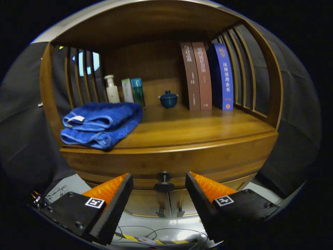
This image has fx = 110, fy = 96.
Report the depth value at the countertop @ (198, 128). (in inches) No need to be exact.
9 in
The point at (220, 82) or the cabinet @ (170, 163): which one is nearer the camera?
The cabinet @ (170, 163)
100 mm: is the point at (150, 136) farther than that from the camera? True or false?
True
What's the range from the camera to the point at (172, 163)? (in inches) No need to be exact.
7 in
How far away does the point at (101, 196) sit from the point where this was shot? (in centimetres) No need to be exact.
7 cm
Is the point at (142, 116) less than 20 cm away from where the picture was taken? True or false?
False
